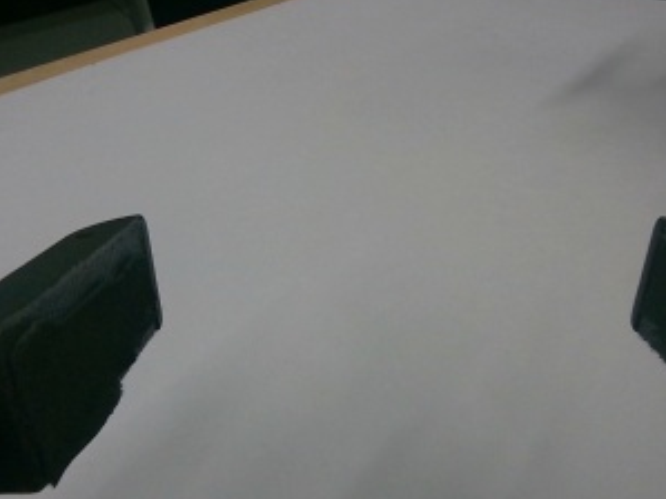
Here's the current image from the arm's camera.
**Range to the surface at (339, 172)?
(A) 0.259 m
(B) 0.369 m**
(A) 0.259 m

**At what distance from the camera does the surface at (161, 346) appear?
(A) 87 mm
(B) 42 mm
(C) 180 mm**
(C) 180 mm

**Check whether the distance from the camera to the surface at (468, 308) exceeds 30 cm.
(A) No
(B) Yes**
(A) No

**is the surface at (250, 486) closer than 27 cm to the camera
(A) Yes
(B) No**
(A) Yes

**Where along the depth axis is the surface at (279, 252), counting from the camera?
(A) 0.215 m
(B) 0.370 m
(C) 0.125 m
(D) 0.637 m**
(A) 0.215 m

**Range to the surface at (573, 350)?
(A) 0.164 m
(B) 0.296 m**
(A) 0.164 m

